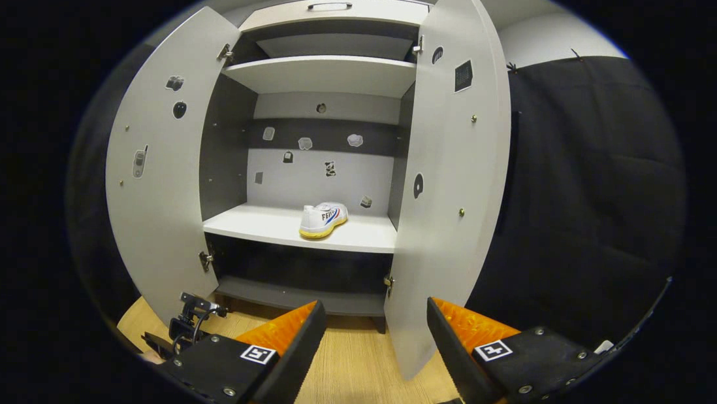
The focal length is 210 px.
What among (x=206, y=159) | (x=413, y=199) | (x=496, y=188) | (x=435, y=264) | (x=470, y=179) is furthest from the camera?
(x=206, y=159)

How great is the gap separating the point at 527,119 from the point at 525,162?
267 mm

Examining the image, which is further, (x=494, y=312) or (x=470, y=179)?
(x=494, y=312)

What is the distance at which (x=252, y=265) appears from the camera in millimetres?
577

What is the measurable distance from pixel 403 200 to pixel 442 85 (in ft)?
0.796

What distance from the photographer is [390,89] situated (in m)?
0.515

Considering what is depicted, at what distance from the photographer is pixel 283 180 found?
0.659 meters

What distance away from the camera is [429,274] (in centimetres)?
23.5

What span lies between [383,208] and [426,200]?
417mm

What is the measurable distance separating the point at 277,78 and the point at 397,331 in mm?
754

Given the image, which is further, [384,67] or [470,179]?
[384,67]

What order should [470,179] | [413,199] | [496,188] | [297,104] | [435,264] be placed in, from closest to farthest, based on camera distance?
[496,188] < [470,179] < [435,264] < [413,199] < [297,104]

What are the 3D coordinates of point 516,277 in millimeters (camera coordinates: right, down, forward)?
(768, 420, 733)

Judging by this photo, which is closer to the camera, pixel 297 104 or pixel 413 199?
pixel 413 199

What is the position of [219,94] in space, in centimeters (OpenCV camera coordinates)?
(-36.3, -31.2, 37.2)

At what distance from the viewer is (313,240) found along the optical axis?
429mm

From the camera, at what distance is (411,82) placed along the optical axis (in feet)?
1.441

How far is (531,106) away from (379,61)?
0.909 meters

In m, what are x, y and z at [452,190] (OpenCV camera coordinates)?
(0.098, -0.014, 0.200)

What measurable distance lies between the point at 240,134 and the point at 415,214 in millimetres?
584

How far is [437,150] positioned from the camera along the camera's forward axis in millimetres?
247

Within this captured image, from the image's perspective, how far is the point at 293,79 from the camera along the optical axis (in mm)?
469

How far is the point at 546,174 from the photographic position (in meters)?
0.639
